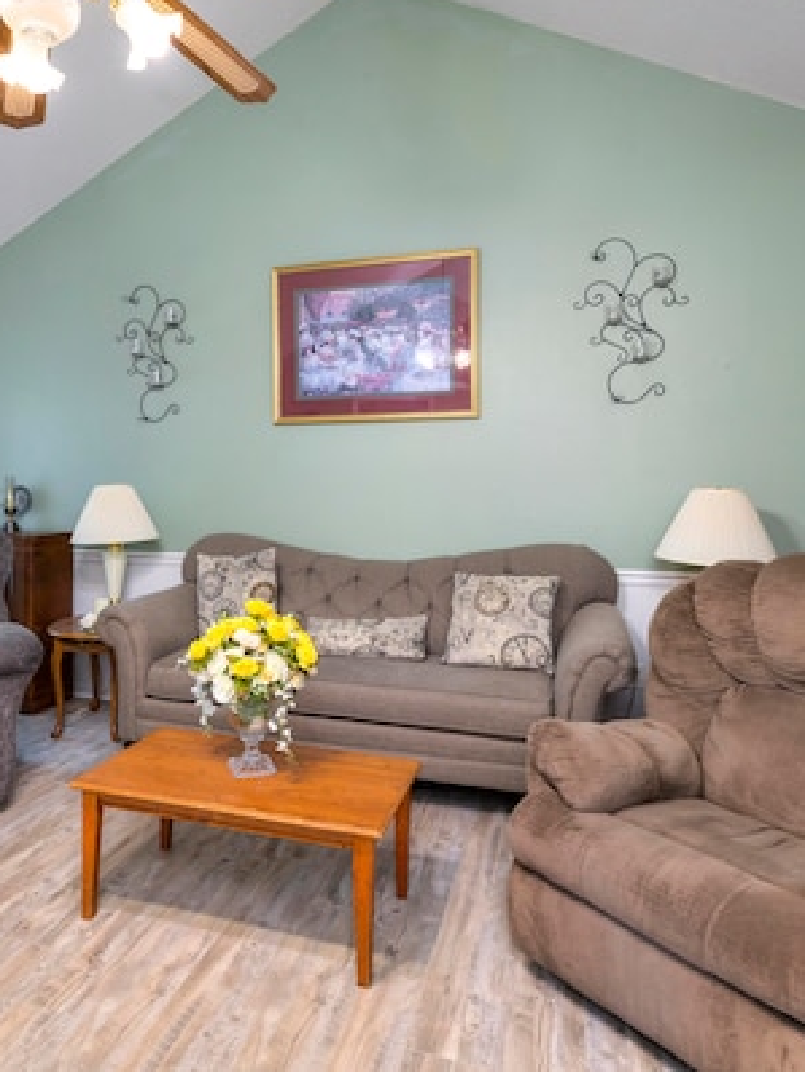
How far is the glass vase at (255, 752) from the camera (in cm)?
223.2
